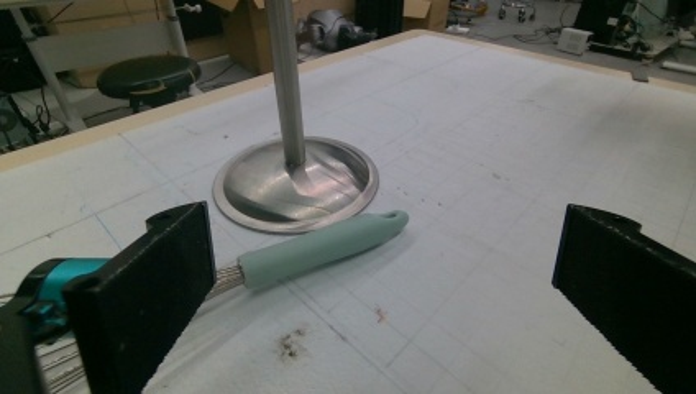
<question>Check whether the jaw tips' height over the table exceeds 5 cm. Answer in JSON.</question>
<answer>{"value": true}</answer>
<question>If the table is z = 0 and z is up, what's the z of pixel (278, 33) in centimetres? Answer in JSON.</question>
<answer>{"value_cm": 12.6}</answer>
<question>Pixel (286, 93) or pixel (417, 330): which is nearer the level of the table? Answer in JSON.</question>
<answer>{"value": "pixel (417, 330)"}</answer>
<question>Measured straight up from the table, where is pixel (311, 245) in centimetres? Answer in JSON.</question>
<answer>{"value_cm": 1.9}</answer>
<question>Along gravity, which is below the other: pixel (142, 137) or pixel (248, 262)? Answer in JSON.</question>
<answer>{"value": "pixel (142, 137)"}</answer>
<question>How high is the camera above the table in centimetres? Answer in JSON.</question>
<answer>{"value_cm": 18.7}</answer>
